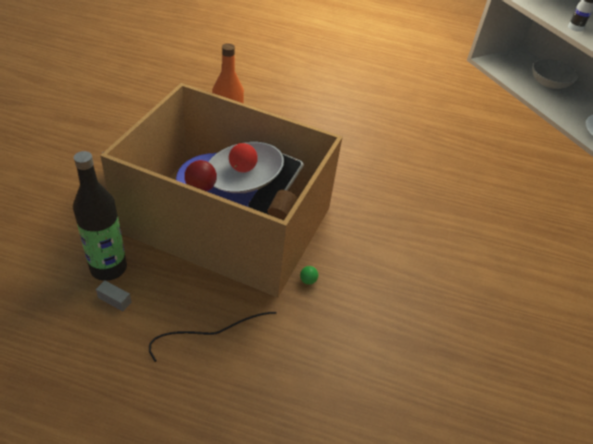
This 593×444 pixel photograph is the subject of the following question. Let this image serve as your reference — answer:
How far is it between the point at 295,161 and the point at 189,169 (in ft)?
0.752

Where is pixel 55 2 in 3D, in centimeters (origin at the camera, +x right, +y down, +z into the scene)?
(-83.8, -76.4, 197.0)

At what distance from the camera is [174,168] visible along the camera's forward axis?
1412mm

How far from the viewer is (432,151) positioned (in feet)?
5.174

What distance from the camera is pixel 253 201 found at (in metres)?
1.229

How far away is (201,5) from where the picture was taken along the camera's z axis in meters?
2.054

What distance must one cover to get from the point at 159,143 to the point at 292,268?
0.421m

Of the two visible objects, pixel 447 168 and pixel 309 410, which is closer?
pixel 309 410

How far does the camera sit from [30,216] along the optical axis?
1.275 meters

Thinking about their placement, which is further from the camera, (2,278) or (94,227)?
(2,278)

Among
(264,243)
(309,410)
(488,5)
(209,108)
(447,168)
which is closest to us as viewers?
(309,410)

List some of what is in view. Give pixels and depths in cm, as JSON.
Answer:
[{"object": "ball", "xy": [309, 275], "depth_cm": 118.6}, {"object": "block", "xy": [114, 296], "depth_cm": 111.3}]

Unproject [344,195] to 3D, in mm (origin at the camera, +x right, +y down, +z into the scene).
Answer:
(119, -66, 1418)

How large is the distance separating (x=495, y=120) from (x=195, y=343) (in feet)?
3.750

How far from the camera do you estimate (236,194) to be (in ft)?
4.140

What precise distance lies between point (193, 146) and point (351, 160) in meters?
0.418

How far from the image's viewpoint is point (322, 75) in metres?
1.799

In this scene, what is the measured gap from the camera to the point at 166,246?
4.021 feet
